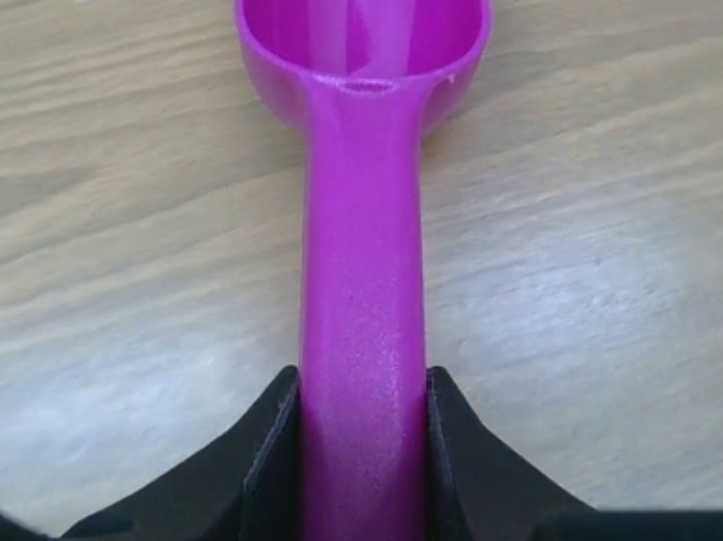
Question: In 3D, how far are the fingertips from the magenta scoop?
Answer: approx 98 mm

